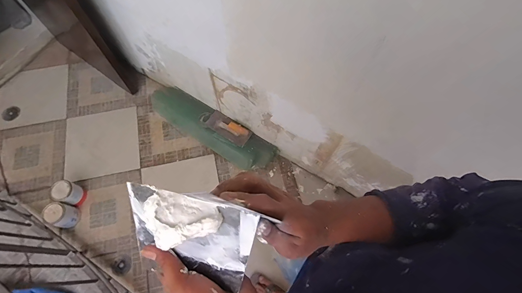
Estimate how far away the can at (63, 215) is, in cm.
135.6
